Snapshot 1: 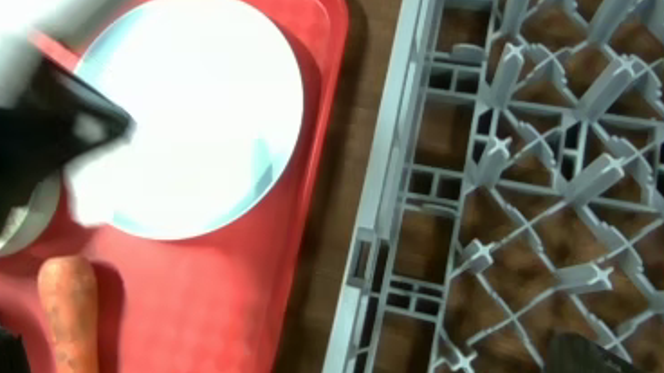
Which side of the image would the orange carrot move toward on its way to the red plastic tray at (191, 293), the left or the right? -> Right.
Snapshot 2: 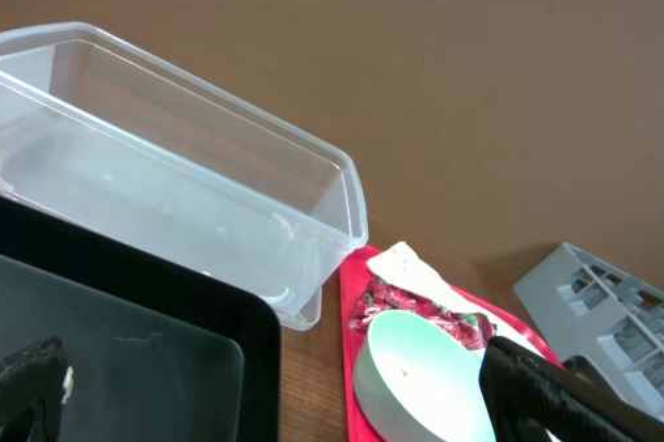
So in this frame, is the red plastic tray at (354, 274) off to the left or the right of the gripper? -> Right.
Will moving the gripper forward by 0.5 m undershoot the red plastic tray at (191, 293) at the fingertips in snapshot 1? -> Nope.
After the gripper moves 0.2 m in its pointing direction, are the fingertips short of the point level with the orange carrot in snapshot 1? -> Yep.
